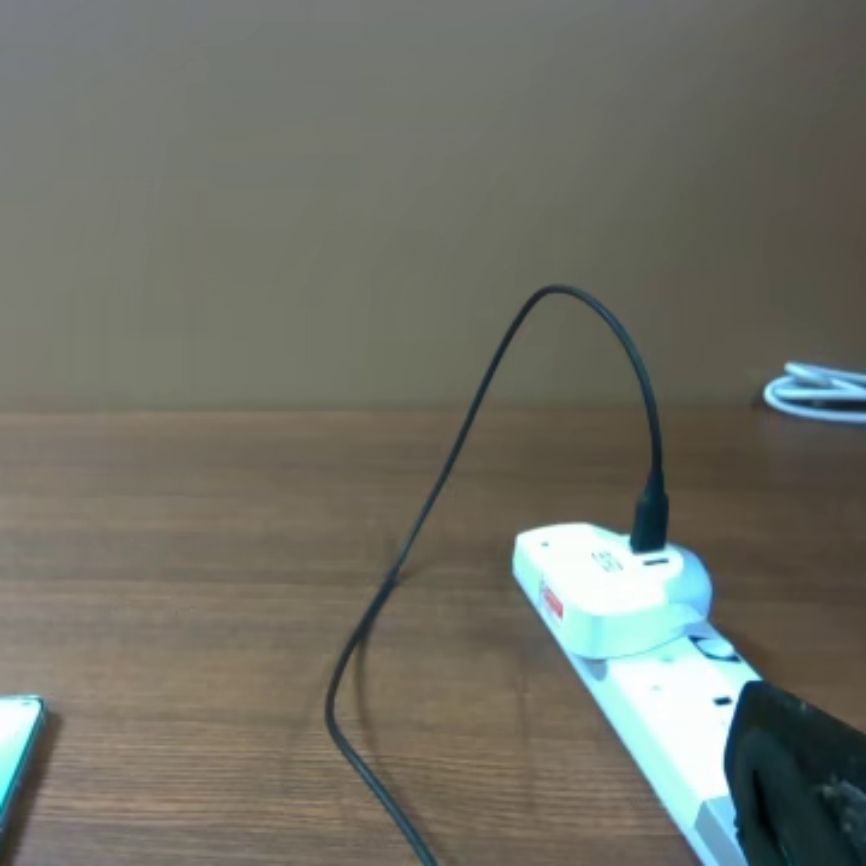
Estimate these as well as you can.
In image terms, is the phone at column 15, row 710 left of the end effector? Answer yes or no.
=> yes
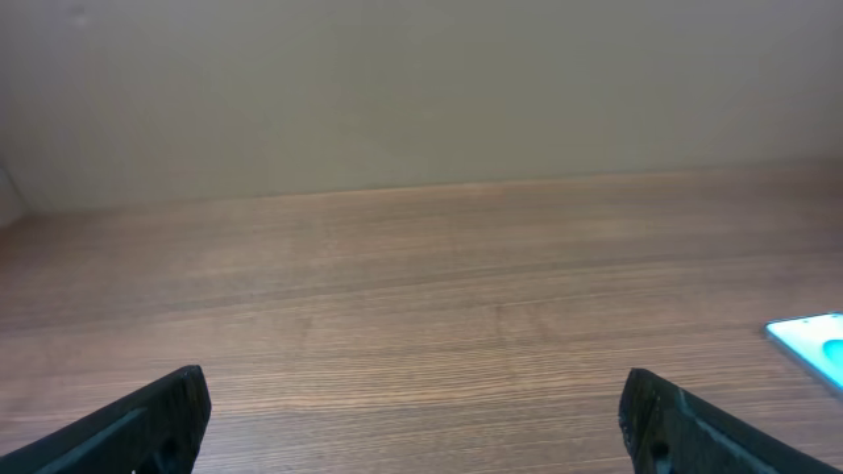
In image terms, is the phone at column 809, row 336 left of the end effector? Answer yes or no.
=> no
